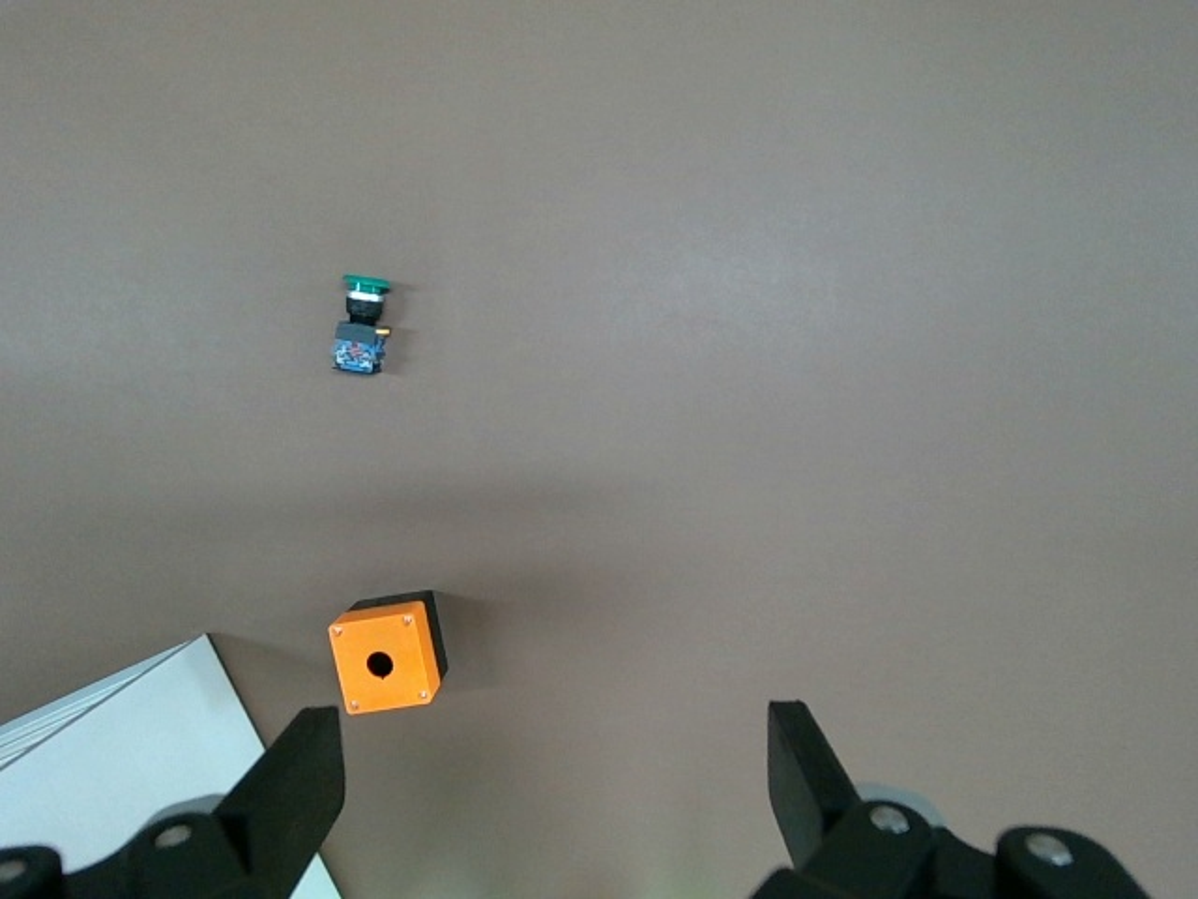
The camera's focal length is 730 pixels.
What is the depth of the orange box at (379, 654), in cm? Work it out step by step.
True span ~ 8.8 cm
Opposite edges: (336, 663), (443, 643)
Span in the image = sqrt((443 - 336)**2 + (663 - 643)**2) = 109 px
Distance = focal length * true span / span in the image = 730 * 8.8 / 109 = 58.9 cm
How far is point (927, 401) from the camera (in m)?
0.613
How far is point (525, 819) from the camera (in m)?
0.669
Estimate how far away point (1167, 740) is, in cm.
64.4
